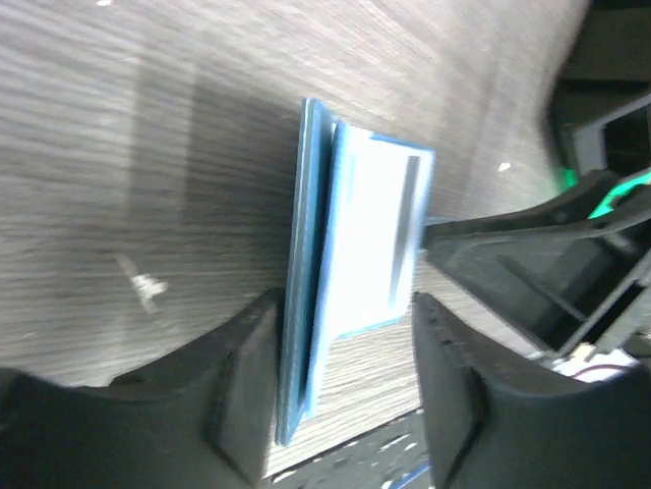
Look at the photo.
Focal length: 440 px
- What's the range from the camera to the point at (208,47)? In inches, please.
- 5.6 inches.
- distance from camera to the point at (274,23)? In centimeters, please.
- 15.7 centimeters.
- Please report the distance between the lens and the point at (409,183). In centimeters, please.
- 22.6 centimeters.
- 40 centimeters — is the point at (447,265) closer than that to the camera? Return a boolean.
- True
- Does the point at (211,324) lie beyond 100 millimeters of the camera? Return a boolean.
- True
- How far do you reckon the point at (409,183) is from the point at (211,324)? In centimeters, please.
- 12.1 centimeters.
